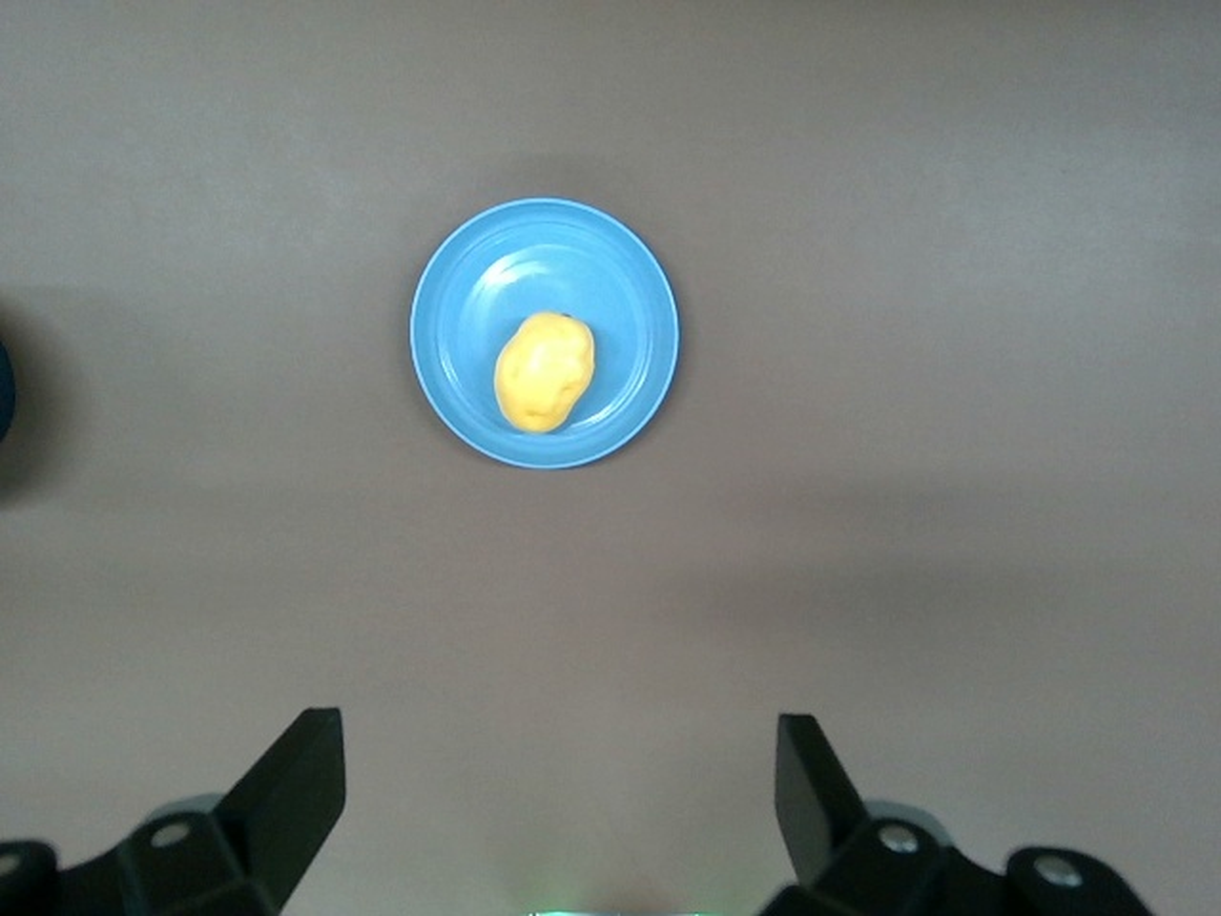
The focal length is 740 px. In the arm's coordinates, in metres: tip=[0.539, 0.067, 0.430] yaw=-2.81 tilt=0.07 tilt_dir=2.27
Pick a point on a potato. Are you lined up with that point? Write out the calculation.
Potato: at (544, 373)
Going straight down, the gripper lands at: (583, 441)
Gap right in the image ≈ -0.026 m
Gap up in the image ≈ 0.057 m
Image right, in the arm's axes = (cos(yaw), sin(yaw)) = (cos(-2.81), sin(-2.81)) = (-0.946, -0.326)
Image up, in the arm's axes = (-sin(yaw), cos(yaw)) = (0.326, -0.946)
Move = gap right · image right + gap up · image up = -0.026 · (-0.946, -0.326) + 0.057 · (0.326, -0.946) = (0.043, -0.045) m
Target = tip + move = (0.539, 0.067) + (0.043, -0.045) = (0.582, 0.022) m
Distance to move = √(0.043² + (-0.045)²) = 0.062 m
Lined up (within 0.02 m)? 0.062 ≥ 0.02, so no
